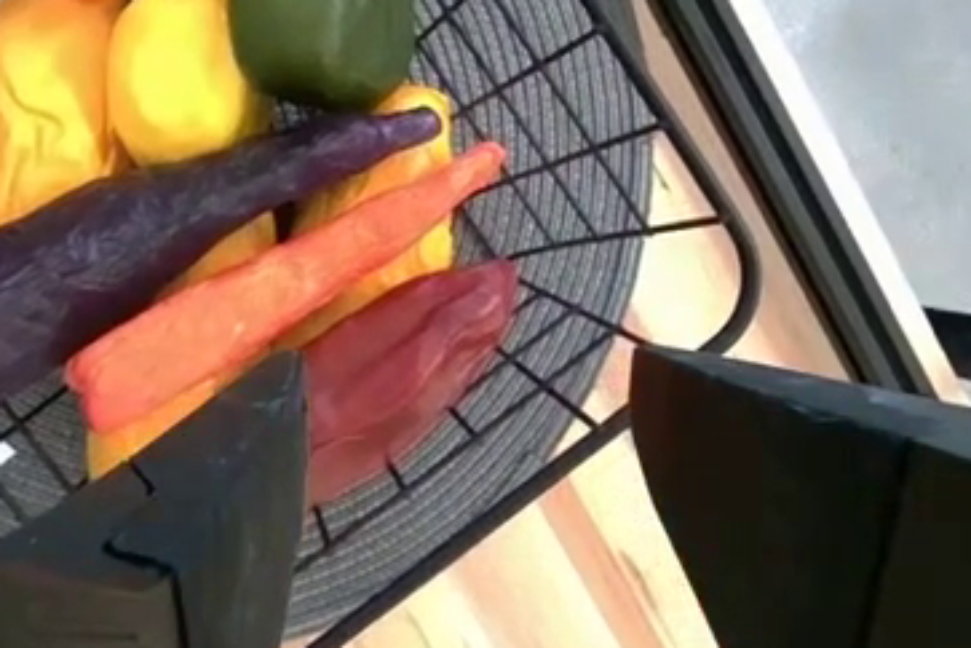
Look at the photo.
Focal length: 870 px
In the camera image, the aubergine is absent from which side of the red chilli: left or right? -> right
Scanning upward from the bottom edge of the image, which of the aubergine or the red chilli do you hit first? -> the red chilli
Would shifting the aubergine to the left, in the camera's view, reduce its clearance from the red chilli? -> no
In a NumPy image array indexed as img[row, col] with row 0 at the top, is the row index of the aubergine larger than that of the red chilli? -> no
